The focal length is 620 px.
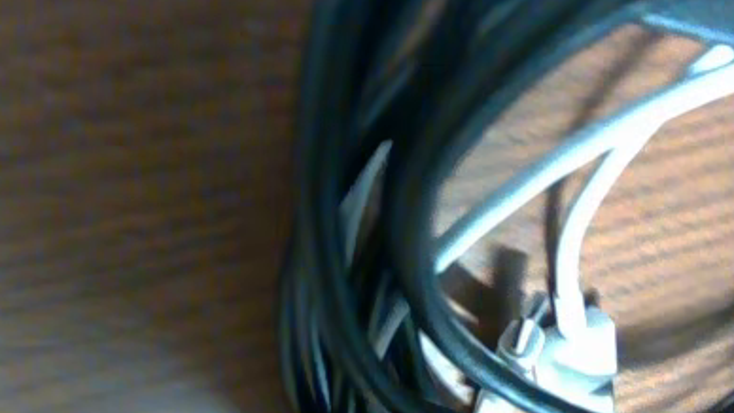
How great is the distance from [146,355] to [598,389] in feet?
0.251

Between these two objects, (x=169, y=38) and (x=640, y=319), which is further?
(x=640, y=319)

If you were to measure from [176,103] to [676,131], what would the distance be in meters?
0.074

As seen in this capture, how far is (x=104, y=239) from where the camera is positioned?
72mm

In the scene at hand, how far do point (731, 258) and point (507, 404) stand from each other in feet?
0.168

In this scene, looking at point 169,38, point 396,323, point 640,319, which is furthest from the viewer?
point 640,319

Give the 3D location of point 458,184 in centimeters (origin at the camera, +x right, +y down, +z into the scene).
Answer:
(1.3, -0.3, 8.5)

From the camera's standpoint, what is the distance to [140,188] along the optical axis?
0.232ft

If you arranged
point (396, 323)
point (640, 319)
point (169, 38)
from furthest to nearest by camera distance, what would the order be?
point (640, 319) → point (396, 323) → point (169, 38)

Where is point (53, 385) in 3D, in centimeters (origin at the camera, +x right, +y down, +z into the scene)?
(-4.0, 2.3, 7.6)

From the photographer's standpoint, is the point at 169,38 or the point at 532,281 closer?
the point at 169,38

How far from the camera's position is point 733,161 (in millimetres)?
103

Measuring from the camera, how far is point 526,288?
0.096m

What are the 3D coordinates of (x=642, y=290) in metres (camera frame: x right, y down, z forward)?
(0.048, 0.015, 0.107)

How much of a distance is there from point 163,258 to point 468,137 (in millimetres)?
41

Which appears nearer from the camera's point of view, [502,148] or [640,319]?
[502,148]

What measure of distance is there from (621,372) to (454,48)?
73 mm

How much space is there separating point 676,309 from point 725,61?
0.149 feet

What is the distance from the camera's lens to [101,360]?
7.7 centimetres

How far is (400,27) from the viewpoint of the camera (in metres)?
0.073

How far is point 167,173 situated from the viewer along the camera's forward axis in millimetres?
71

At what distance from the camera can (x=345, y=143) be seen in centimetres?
7.6

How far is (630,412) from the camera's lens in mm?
120
